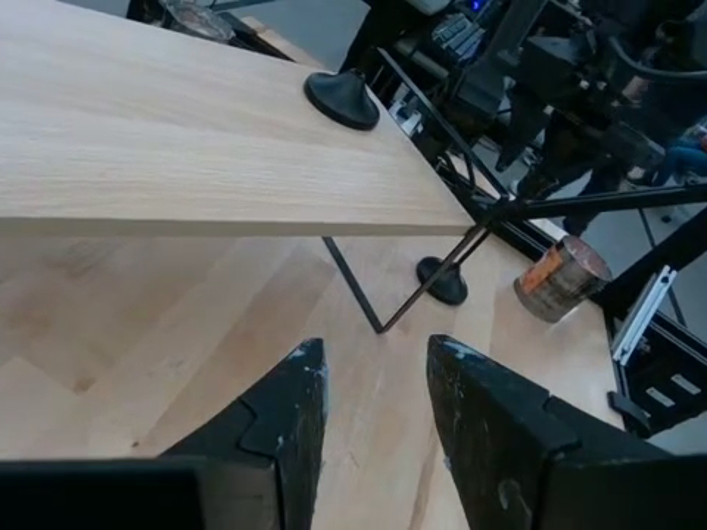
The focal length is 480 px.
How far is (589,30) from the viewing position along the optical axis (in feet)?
1.362

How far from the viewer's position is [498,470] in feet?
0.236

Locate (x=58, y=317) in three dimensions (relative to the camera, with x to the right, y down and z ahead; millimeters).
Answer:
(-201, 36, 312)

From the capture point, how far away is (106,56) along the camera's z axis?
28.4cm

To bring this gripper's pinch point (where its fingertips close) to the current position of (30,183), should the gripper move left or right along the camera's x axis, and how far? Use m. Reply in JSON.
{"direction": "left", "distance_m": 0.141}

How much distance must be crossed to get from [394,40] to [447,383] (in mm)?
1019

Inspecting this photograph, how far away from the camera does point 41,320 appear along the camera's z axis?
0.304 m

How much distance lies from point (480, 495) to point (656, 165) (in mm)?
412

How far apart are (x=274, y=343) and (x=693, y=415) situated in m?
0.738

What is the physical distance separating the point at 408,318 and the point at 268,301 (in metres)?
0.156

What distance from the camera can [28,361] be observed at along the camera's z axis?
0.929ft

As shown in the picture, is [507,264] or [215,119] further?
[507,264]

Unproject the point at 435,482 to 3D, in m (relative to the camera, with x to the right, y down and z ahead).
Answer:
(0.064, 0.171, 0.376)

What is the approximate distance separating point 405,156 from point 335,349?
0.575 ft

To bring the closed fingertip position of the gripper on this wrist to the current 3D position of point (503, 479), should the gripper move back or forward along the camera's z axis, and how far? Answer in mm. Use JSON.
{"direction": "back", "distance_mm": 39}

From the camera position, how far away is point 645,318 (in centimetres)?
67.8

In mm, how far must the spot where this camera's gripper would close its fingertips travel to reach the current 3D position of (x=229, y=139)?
219

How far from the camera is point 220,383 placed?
33.9 cm

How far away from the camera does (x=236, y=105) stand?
0.320 metres

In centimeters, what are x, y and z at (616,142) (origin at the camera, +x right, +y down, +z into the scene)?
(21.5, -10.1, 40.2)

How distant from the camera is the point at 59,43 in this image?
0.270m

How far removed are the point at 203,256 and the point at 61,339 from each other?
140 mm

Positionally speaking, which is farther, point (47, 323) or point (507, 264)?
point (507, 264)

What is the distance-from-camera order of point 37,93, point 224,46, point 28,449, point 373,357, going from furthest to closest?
point 373,357
point 224,46
point 28,449
point 37,93

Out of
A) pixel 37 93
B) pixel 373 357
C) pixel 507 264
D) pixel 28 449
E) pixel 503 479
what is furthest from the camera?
pixel 507 264

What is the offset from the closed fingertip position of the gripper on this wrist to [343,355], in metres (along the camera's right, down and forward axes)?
(-0.013, 0.059, 0.309)

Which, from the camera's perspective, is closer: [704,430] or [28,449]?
[28,449]
